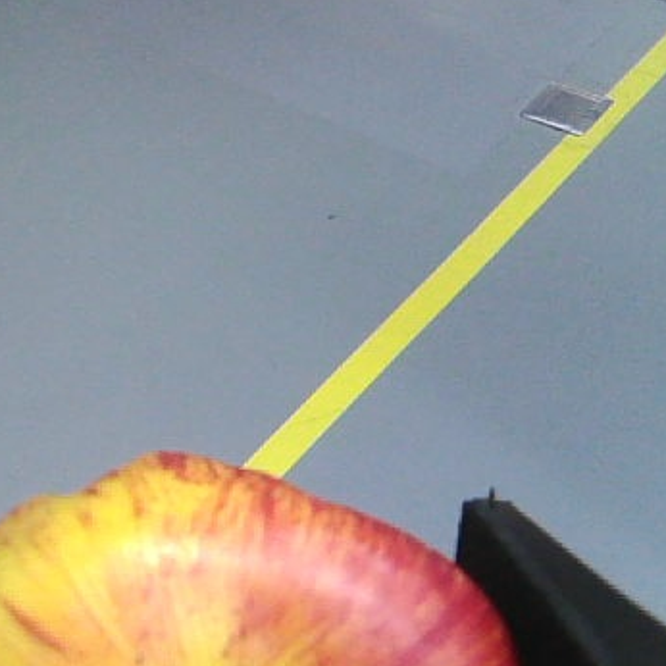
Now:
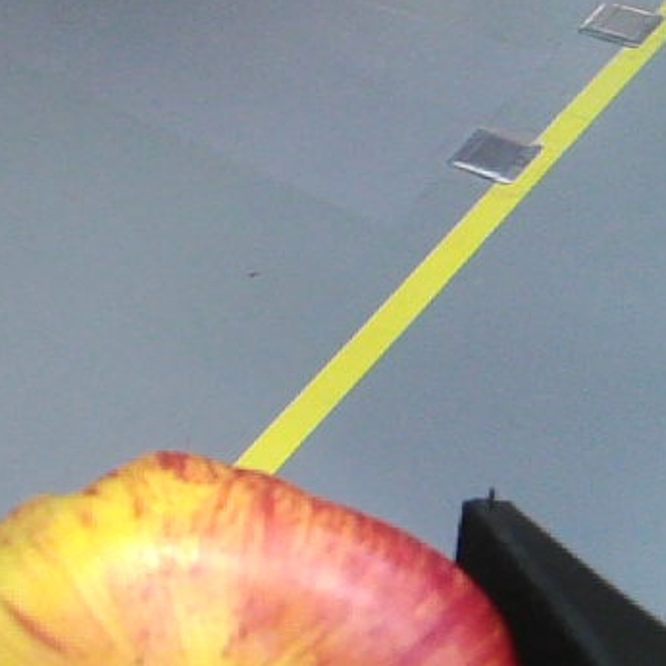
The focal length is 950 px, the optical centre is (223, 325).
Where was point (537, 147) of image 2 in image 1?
[608, 101]
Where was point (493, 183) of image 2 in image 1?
[565, 135]
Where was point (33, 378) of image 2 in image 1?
[118, 310]
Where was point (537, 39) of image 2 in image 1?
[605, 1]
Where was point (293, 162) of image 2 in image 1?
[365, 114]
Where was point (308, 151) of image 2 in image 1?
[380, 104]
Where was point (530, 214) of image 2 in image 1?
[601, 163]
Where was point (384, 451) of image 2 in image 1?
[462, 379]
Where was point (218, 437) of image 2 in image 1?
[300, 366]
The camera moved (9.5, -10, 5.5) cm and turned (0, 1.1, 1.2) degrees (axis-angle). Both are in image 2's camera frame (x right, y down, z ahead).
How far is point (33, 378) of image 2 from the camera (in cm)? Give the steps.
In image 1: (118, 310)
Lens distortion: small
Corrected for the turn = (118, 310) rotated by (0, -1.1, -1.2) degrees = (99, 312)
Parallax in x = 99 - 33 = 66 px
Pixels from centre = 99 - 223 = -124 px
Depth = (focal length * move right - pixels from centre * move ahead) / parallax = (950 * 9.5 - (-124) * 5.5) / 66 = (9025 - (-682)) / 66 = 9707 / 66 = 147.1 cm
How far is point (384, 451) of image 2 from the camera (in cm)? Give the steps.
In image 1: (462, 379)
Lens distortion: small
Corrected for the turn = (462, 379) rotated by (0, -1.1, -1.2) degrees = (444, 374)
Parallax in y = 374 - 451 = -77 px
Pixels from centre = 374 - 325 = 49 px
Depth = (focal length * move down - pixels from centre * move ahead) / parallax = (950 * (-10) - 49 * 5.5) / (-77) = (-9500 - 269.5) / (-77) = -9769.5 / (-77) = 126.9 cm
